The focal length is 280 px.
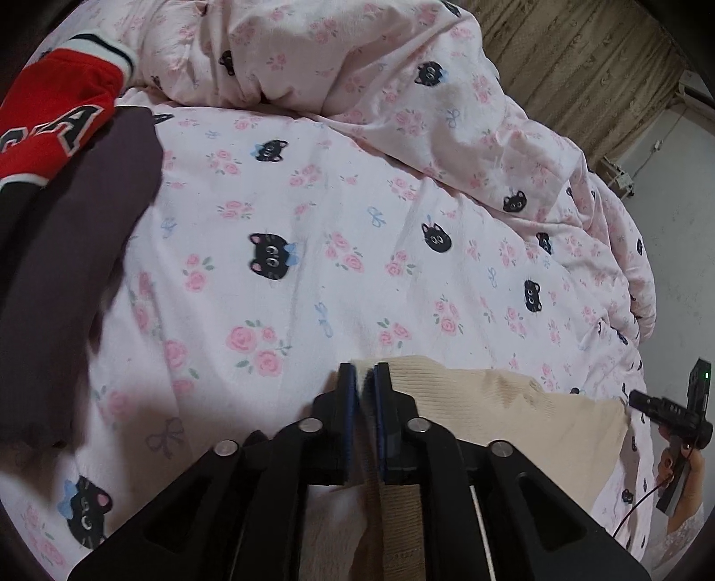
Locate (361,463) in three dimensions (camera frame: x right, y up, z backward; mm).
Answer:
(1, -68, -101)

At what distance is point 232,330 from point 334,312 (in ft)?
0.177

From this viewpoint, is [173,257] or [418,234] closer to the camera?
[173,257]

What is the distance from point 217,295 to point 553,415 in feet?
0.790

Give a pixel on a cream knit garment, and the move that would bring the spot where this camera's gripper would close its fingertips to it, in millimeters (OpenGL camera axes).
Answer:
(514, 402), offset (100, -30, -16)

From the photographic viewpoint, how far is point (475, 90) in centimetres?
18.2

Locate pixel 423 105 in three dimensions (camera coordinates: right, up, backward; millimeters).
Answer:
(58, 174, -193)

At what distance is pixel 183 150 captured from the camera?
16.7 centimetres

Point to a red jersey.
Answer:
(54, 112)

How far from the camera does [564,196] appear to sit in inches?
10.54

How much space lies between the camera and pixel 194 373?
96 millimetres

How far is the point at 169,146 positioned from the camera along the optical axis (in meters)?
0.163

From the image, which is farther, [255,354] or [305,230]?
[305,230]

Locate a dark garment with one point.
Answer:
(67, 268)

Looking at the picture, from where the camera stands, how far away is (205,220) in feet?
0.473

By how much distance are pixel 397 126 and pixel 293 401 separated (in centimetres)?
23.1

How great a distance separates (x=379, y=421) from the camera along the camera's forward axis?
0.264 ft

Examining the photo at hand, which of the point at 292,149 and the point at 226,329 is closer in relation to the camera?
the point at 226,329

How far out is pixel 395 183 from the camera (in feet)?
0.739

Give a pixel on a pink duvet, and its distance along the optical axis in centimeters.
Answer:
(358, 201), 20.2 centimeters

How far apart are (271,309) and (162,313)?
5.4 centimetres
